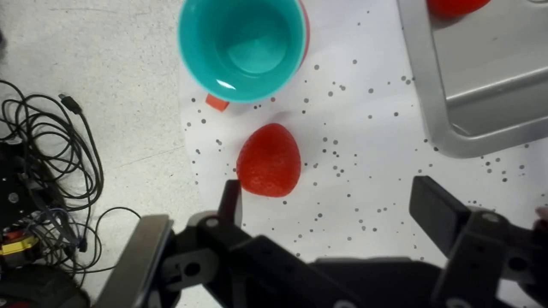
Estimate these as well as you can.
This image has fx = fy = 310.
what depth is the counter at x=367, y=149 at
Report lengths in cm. 21.5
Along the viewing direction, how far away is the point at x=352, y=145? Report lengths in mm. 215
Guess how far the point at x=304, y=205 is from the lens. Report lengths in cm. 23.1
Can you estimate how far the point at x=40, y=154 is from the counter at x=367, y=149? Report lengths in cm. 92.1
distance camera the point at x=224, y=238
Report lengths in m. 0.100
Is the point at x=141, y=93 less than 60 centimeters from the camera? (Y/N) N
